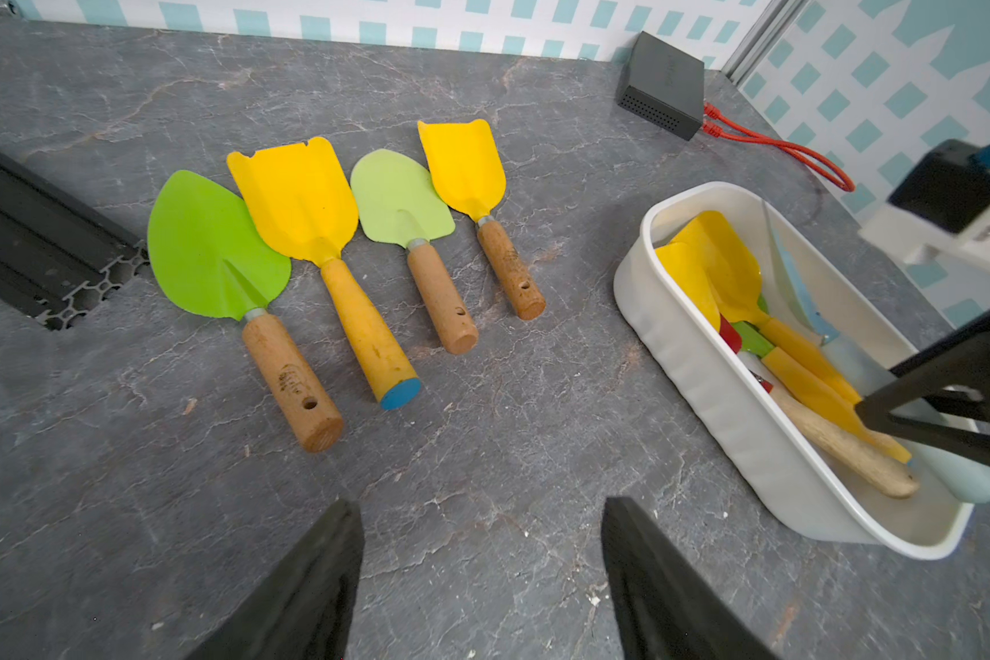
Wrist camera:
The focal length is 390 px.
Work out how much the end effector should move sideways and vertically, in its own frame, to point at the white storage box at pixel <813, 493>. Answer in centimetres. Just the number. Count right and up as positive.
19.3, -10.3
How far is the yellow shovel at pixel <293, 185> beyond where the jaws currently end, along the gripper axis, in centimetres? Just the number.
22.3
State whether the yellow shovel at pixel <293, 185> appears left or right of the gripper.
left
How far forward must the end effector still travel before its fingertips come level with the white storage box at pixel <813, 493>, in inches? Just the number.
3.5
